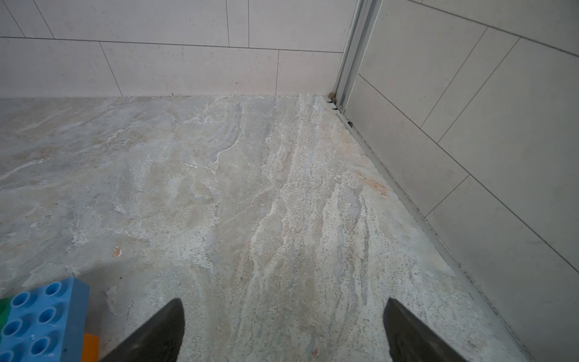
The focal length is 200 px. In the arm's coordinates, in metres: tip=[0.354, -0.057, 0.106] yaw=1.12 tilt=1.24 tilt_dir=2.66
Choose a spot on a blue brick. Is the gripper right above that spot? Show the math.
Blue brick: at (43, 331)
Spot straight below the gripper: (271, 347)
Gap right in the picture ≈ -0.146 m
Gap up in the picture ≈ -0.002 m
Picture right, in the arm's axes = (cos(yaw), sin(yaw)) = (cos(1.12), sin(1.12)) = (0.436, 0.900)
Picture up, in the arm's axes = (-sin(yaw), cos(yaw)) = (-0.900, 0.436)
Move = gap right × picture right + gap up × picture up = -0.146 × (0.436, 0.900) + (-0.002) × (-0.900, 0.436) = (-0.062, -0.132) m
Goal = tip + move = (0.354, -0.057) + (-0.062, -0.132) = (0.292, -0.189) m
Length of the move = √((-0.062)² + (-0.132)²) = 0.146 m
Lined up (within 0.02 m)? 0.146 ≥ 0.02, so no
